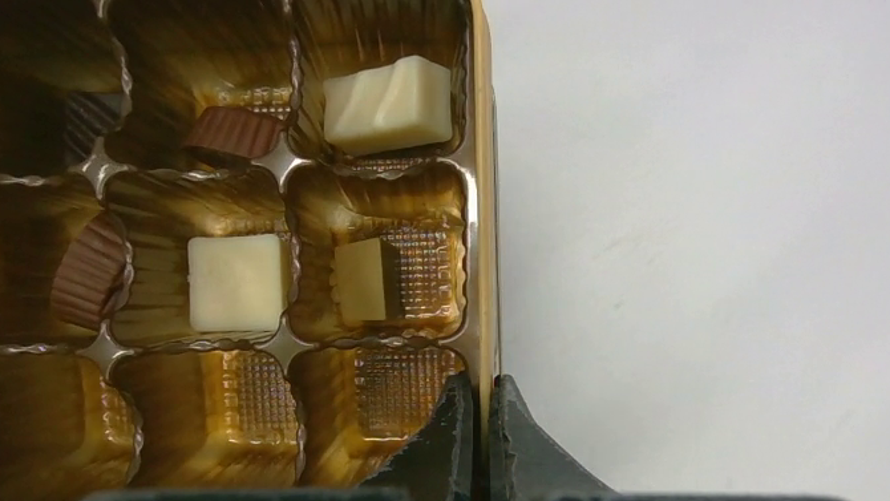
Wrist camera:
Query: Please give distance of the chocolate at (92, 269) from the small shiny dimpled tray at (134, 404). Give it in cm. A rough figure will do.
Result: 4cm.
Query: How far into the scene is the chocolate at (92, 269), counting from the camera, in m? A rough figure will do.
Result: 0.16m.
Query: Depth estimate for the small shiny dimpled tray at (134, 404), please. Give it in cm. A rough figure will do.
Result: 16cm.
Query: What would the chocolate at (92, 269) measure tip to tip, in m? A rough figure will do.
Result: 0.03m.
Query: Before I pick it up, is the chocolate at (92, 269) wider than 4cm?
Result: No.
